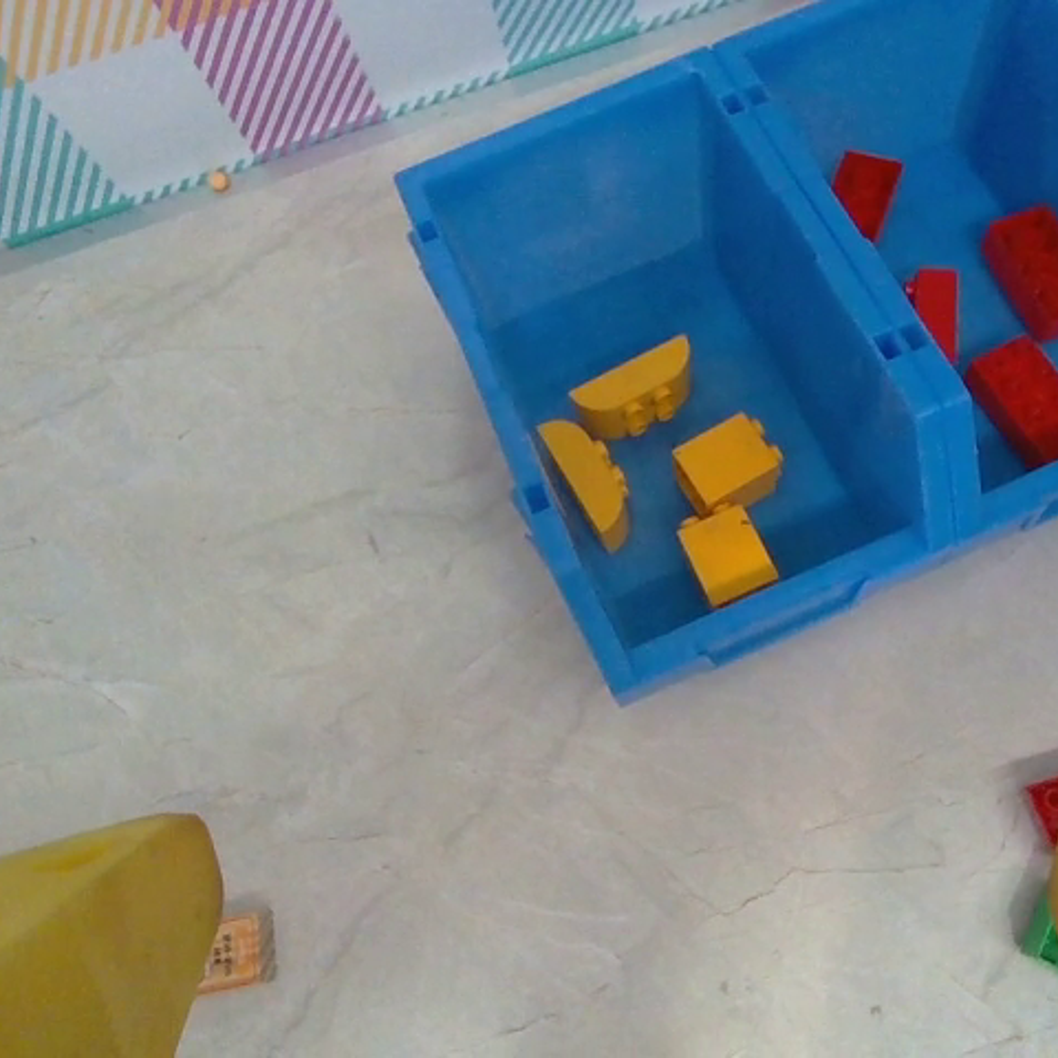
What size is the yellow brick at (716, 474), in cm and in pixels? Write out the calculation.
True size ≈ 4.4 cm
Edges: (683, 493), (768, 446)
Size in the image = √((768 - 683)² + (493 - 446)²) = 97 px
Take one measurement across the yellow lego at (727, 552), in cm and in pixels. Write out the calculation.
True size ≈ 3.3 cm
Edges: (693, 569), (760, 536)
Size in the image = √((760 - 693)² + (569 - 536)²) = 75 px
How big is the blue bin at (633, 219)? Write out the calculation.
True size ≈ 24.5 cm
Edges: (591, 98), (805, 622)
Size in the image = √((805 - 591)² + (622 - 98)²) = 566 px
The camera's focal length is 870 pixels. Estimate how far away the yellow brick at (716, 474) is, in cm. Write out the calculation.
Distance from the camera = focal length · true size / size in the image = 870 · 4.4 / 97 = 39.5 cm
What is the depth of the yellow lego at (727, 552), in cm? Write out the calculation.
Distance from the camera = focal length · true size / size in the image = 870 · 3.3 / 75 = 38.3 cm
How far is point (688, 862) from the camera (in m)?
0.37
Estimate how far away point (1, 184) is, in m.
0.52
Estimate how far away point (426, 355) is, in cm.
47.5
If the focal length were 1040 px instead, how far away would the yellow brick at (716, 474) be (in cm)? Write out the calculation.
Distance from the camera = focal length · true size / size in the image = 1040 · 4.4 / 97 = 47.2 cm
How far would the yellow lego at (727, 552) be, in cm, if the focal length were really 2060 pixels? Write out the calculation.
Distance from the camera = focal length · true size / size in the image = 2060 · 3.3 / 75 = 90.6 cm
